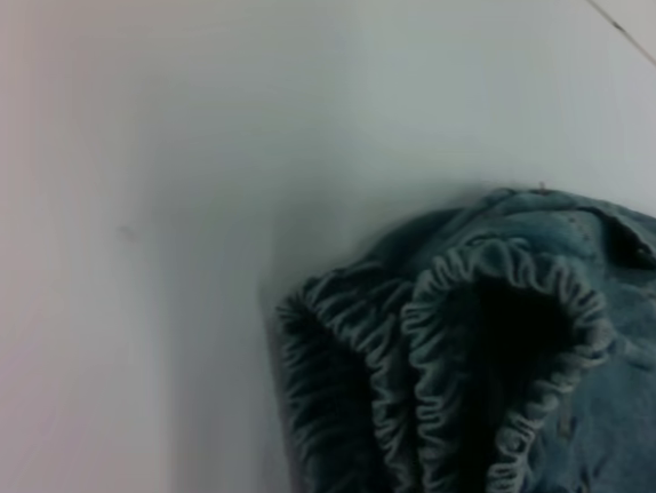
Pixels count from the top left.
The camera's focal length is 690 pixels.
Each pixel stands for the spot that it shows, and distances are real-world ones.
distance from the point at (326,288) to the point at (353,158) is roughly 6.6 cm
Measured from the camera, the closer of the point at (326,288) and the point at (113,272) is the point at (113,272).
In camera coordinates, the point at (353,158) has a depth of 24.7 cm.
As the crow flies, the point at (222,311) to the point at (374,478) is 6.2 cm.
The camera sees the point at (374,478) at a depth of 19.2 cm.
